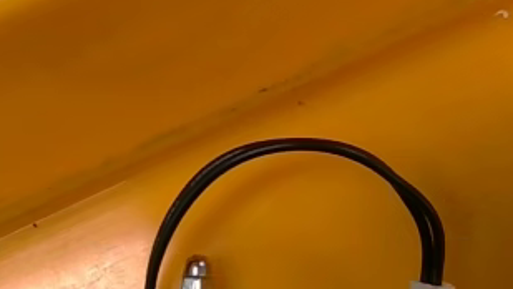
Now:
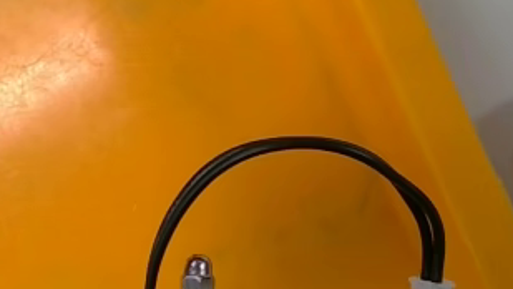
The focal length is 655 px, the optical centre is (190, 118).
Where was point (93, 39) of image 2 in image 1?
out of view
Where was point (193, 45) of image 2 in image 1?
out of view
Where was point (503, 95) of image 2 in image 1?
out of view
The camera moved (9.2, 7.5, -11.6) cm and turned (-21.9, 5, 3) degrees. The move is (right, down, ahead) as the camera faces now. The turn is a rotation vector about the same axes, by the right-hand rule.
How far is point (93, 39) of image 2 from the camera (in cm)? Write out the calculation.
Match in image 1: out of view, so can't triangulate
Depth ≈ 24.5 cm
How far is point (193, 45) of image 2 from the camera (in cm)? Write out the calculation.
Match in image 1: out of view, so can't triangulate
Depth ≈ 24.6 cm
